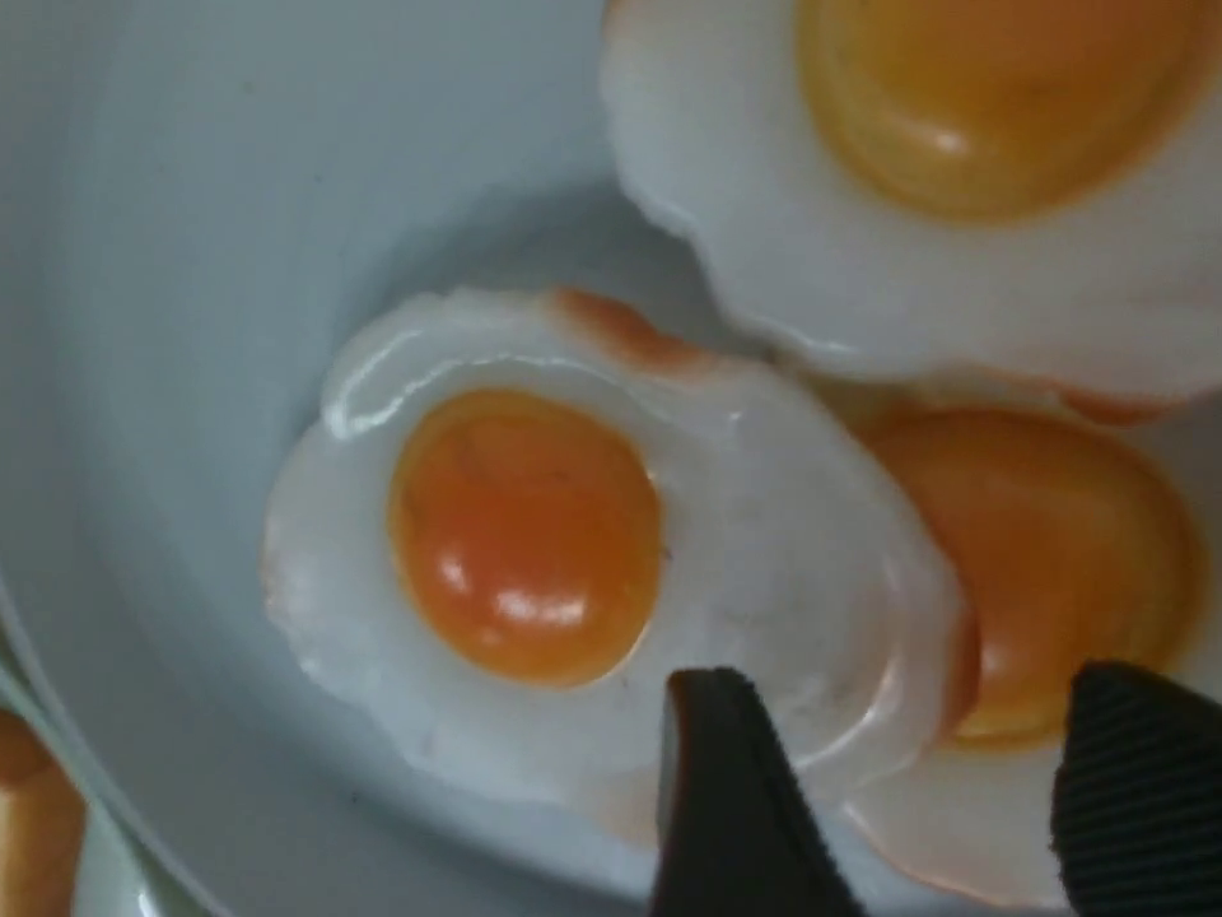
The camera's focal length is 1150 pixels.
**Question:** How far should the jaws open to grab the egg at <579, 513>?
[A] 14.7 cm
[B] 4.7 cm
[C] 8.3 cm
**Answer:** [C]

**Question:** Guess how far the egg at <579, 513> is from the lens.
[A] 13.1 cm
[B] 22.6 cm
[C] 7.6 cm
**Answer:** [A]

